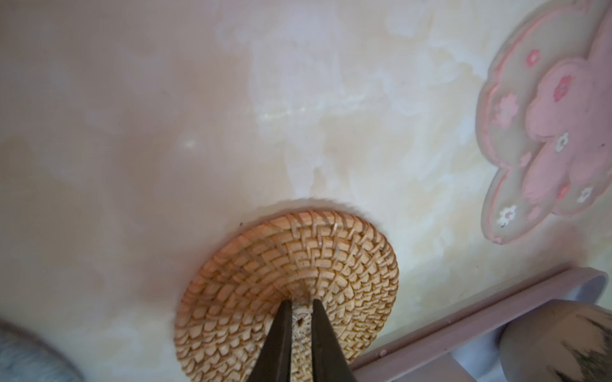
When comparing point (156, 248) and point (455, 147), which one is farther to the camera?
point (455, 147)

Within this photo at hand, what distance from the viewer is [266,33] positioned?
0.06 m

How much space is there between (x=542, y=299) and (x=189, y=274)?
0.24m

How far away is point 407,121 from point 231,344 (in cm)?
11.5

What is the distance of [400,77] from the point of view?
8.0cm

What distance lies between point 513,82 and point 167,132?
14.2 centimetres

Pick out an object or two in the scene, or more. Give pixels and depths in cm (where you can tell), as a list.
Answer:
- beige cup (556,341)
- tan rattan coaster (287,284): 9.2 cm

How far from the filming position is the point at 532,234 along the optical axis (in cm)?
14.9

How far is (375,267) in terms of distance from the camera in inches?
4.17

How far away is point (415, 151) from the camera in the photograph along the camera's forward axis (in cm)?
9.3

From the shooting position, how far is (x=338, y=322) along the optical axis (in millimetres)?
109

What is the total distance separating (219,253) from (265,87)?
59 mm

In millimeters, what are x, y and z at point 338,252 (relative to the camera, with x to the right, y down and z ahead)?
(17, 27, 96)

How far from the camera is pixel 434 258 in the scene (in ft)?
0.41

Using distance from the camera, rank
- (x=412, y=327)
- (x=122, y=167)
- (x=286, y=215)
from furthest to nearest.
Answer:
(x=412, y=327)
(x=286, y=215)
(x=122, y=167)

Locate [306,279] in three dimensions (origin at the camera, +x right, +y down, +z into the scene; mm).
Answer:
(2, 38, 94)

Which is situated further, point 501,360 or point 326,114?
point 501,360

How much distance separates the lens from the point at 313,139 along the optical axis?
78 mm
